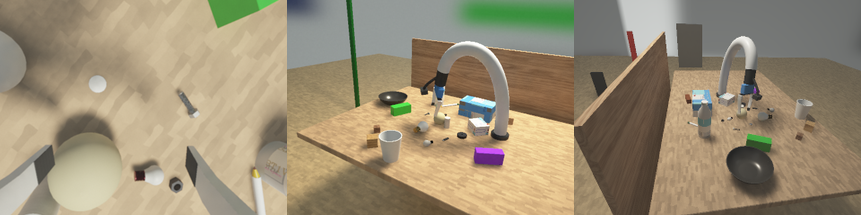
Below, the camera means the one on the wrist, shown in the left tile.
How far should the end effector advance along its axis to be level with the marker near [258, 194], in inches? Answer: about 3.5 inches
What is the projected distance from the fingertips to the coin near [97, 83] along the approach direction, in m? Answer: about 0.067 metres
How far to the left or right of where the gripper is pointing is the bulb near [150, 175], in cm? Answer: 2.8 centimetres to the right
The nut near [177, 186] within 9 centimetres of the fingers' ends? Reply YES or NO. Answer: NO
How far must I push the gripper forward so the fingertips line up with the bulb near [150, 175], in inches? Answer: about 2.1 inches
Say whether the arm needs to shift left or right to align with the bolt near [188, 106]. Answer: right
